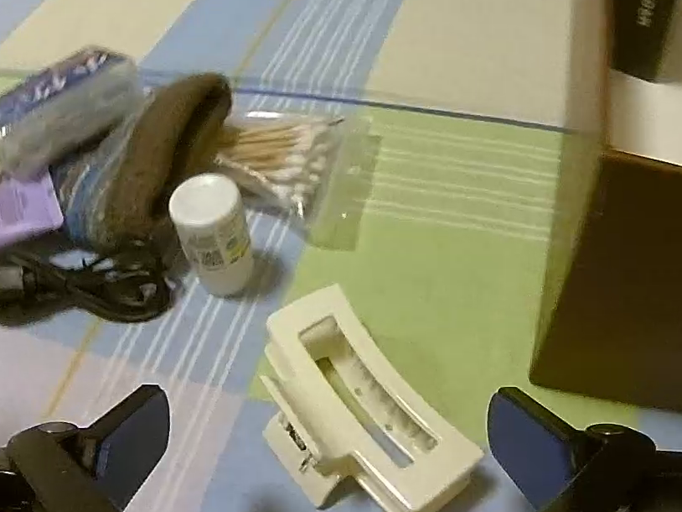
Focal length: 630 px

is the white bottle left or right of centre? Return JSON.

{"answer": "left"}

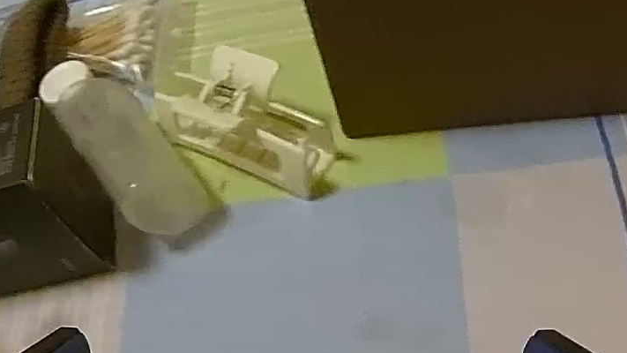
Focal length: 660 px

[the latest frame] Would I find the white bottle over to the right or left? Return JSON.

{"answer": "left"}

